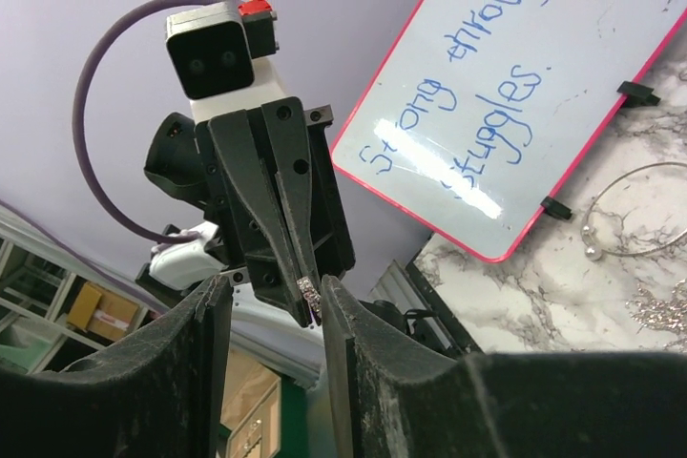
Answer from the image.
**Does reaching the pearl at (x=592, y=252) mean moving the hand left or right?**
Right

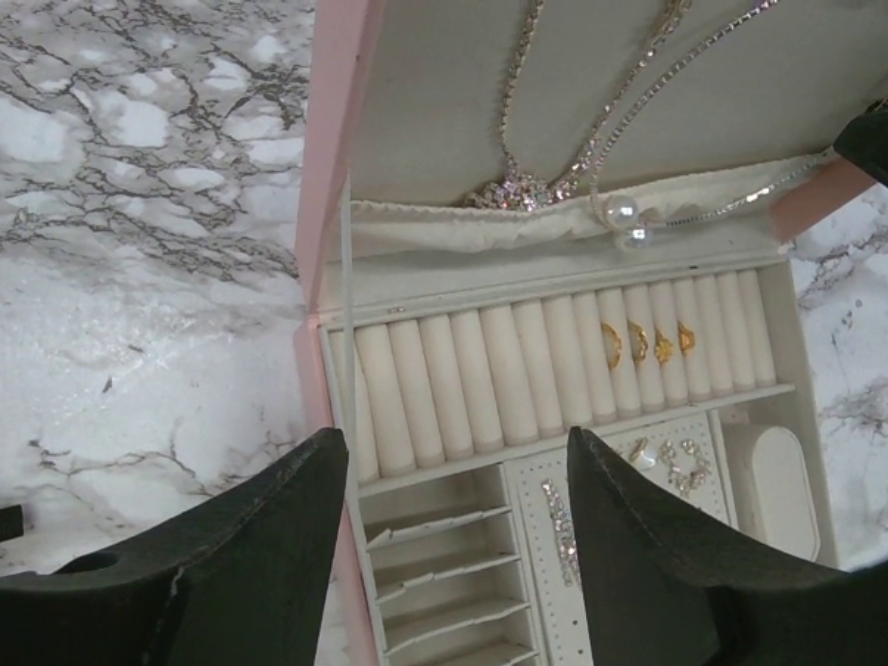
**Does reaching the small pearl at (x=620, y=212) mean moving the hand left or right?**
Right

